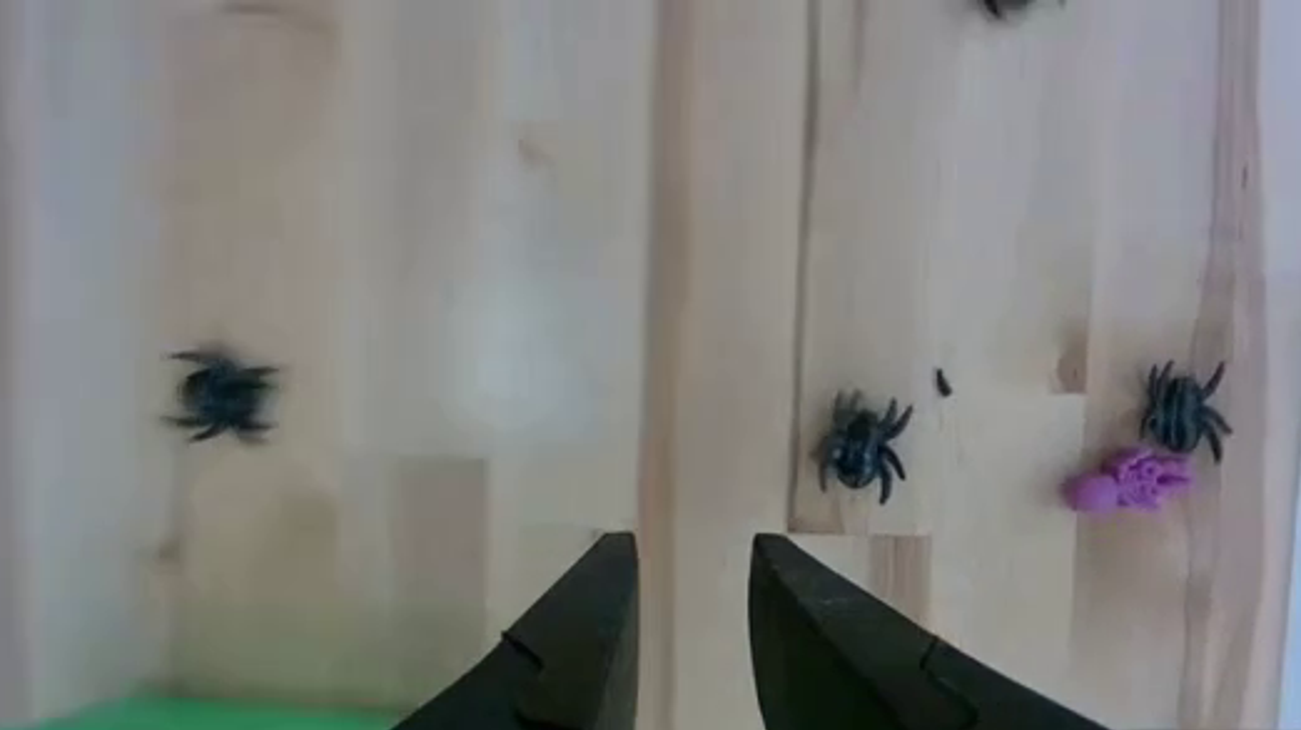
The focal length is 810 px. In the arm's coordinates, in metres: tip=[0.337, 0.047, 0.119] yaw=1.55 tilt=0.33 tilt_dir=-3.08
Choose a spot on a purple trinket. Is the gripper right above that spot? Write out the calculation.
Purple trinket: at (1125, 479)
Where the gripper would land: (677, 495)
Offset right in the picture ≈ 0.127 m
Offset up in the picture ≈ 0.005 m
Picture right, in the arm's axes = (cos(yaw), sin(yaw)) = (cos(1.55), sin(1.55)) = (0.021, 1.000)
Picture up, in the arm's axes = (-sin(yaw), cos(yaw)) = (-1.000, 0.021)
Move = offset right × picture right + offset up × picture up = 0.127 × (0.021, 1.000) + 0.005 × (-1.000, 0.021) = (-0.002, 0.127) m
Target = tip + move = (0.337, 0.047) + (-0.002, 0.127) = (0.335, 0.174) m
Distance to move = √((-0.002)² + 0.127²) = 0.127 m
Lined up (within 0.02 m)? 0.127 ≥ 0.02, so no
